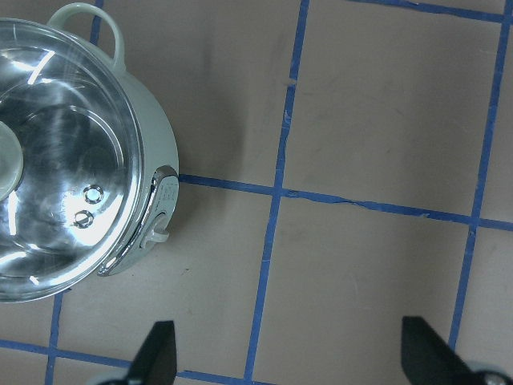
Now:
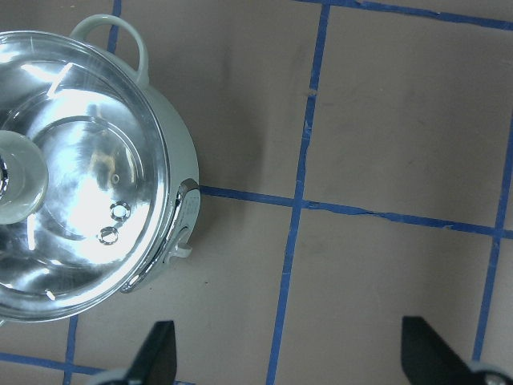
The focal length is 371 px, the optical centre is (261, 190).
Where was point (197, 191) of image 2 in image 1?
[175, 178]
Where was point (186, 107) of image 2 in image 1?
[167, 96]
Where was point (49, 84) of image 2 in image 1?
[29, 73]
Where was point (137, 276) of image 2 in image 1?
[113, 259]
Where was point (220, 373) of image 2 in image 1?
[201, 358]
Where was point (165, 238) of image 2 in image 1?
[140, 223]
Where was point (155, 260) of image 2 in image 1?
[130, 243]
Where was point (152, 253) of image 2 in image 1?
[127, 237]
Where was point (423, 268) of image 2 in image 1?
[400, 256]
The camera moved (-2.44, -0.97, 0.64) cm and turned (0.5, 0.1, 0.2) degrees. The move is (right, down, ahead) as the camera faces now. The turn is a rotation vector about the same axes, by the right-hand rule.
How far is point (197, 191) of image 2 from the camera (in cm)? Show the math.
In image 1: (175, 178)
Lens distortion: small
With the camera's turn undone = (175, 178) rotated by (-0.5, -0.1, -0.2) degrees = (174, 182)
Parallax in x = 174 − 197 = -23 px
Pixels from centre = 174 − 261 = -87 px
Depth = (focal length × move right − pixels from centre × move ahead) / parallax = (371 × (-2.44) − (-87) × 0.64) / (-23) = (-905.24 − (-55.68)) / (-23) = -849.56 / (-23) = 36.9 cm
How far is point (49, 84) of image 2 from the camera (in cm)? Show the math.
In image 1: (29, 73)
Lens distortion: small
With the camera's turn undone = (29, 73) rotated by (-0.5, -0.1, -0.2) degrees = (28, 77)
Parallax in x = 28 − 49 = -21 px
Pixels from centre = 28 − 261 = -233 px
Depth = (focal length × move right − pixels from centre × move ahead) / parallax = (371 × (-2.44) − (-233) × 0.64) / (-21) = (-905.24 − (-149.12)) / (-21) = -756.12 / (-21) = 36.0 cm
